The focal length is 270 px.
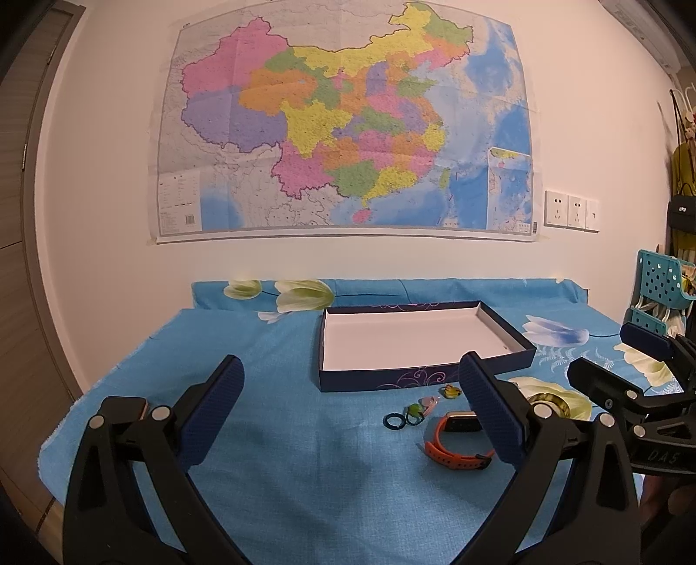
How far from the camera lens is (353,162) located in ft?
1.626

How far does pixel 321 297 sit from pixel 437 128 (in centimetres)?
43.2

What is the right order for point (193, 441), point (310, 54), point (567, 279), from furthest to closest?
point (567, 279) > point (310, 54) > point (193, 441)

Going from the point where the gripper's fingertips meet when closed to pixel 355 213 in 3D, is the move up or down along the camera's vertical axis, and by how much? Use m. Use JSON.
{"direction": "up", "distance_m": 0.169}

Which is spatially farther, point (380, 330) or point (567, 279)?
point (567, 279)

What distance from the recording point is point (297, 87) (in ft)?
1.460

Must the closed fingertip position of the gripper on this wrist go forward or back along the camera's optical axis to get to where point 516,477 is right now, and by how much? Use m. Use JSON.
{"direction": "back", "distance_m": 0.091}

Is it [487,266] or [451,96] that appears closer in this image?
[451,96]

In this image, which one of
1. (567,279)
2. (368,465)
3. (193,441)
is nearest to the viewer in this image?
(193,441)

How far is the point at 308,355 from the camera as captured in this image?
0.365 metres

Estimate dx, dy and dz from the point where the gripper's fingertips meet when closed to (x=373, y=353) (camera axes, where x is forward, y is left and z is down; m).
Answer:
(0.243, -0.033, 0.070)

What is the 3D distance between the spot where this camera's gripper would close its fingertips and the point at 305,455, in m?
0.148

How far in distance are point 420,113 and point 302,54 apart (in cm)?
28.9

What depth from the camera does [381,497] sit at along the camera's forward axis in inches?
6.27

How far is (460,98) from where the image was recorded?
17.61 inches

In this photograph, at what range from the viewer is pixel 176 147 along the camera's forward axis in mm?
474

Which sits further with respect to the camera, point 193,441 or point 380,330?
point 380,330

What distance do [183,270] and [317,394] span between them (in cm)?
48.2

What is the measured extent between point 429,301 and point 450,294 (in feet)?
0.171

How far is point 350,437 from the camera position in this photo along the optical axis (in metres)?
0.227

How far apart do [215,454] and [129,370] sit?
0.217 meters

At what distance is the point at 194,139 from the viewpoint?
0.472 metres

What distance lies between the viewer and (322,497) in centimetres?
15.8

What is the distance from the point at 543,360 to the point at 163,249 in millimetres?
816

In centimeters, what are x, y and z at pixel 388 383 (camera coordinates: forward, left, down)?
(29.4, -4.4, 12.1)

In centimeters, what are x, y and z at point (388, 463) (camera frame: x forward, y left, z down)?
(19.4, -3.4, 16.3)

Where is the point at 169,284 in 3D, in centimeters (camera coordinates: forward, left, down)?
(56.8, 45.7, 1.1)
